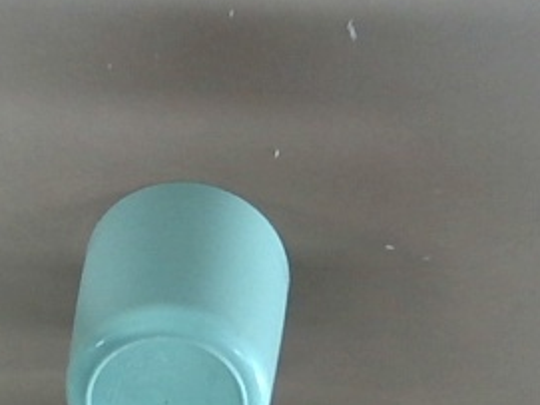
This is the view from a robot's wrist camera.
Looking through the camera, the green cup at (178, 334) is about 20.2 cm away.
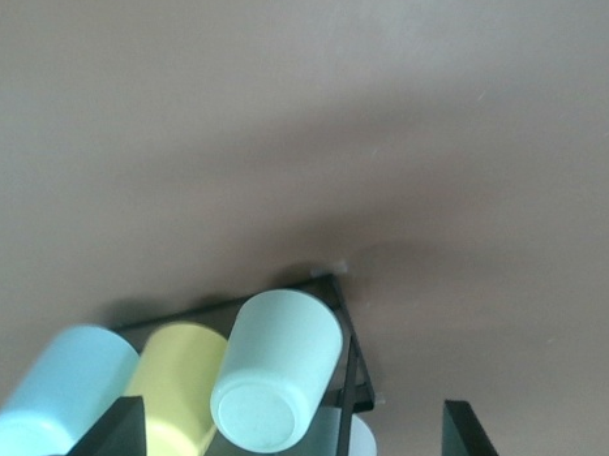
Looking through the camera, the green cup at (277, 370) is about 28.1 cm away.
